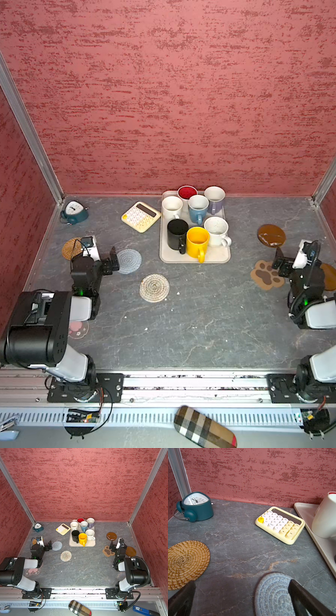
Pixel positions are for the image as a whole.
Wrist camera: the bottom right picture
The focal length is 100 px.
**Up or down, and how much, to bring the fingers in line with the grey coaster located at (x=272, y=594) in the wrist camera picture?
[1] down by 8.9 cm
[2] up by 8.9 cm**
1

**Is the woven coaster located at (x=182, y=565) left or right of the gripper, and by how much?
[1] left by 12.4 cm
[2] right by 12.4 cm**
1

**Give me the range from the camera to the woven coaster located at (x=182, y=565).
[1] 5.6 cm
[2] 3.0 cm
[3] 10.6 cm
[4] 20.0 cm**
4

